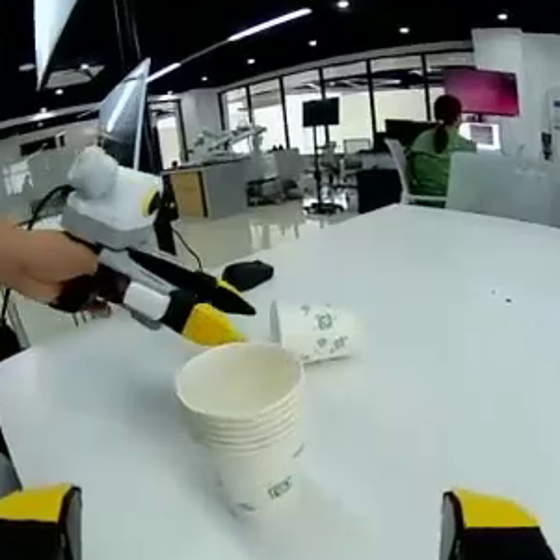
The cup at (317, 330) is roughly 6 cm across.
